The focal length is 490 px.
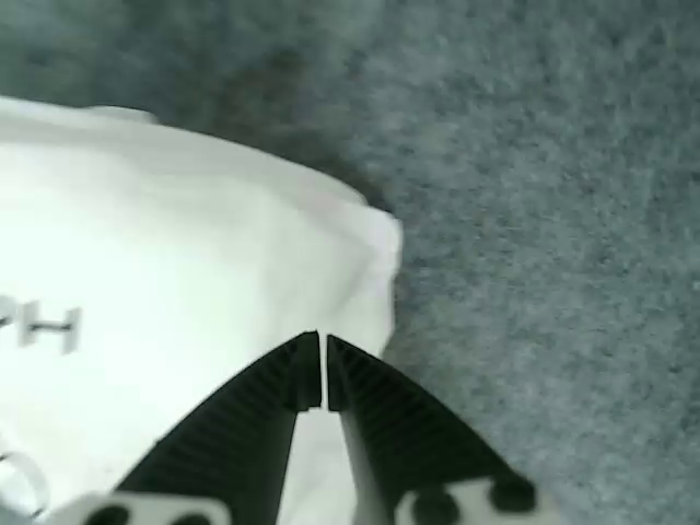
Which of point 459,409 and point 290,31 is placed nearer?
point 290,31

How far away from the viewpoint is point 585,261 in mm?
178

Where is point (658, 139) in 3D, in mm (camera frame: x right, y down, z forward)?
(103, -41, 164)

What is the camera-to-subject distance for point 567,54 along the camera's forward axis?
158 mm

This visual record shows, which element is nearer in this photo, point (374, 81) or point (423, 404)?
point (423, 404)

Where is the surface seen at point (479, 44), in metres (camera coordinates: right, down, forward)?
(0.042, -0.070, 0.160)

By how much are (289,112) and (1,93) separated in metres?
0.10

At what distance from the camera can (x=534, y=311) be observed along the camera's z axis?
18.4cm

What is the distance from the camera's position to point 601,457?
19.9cm

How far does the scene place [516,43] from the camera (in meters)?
0.16

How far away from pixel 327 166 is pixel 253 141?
28 millimetres

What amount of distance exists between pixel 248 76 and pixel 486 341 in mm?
129

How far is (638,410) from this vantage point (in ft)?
0.63

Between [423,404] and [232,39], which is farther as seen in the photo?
[232,39]

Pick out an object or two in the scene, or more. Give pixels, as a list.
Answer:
- white shirt (165, 264)

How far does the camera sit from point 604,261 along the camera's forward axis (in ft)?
0.58

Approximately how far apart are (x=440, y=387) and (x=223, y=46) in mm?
148

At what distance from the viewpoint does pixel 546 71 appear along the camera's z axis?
0.526 ft
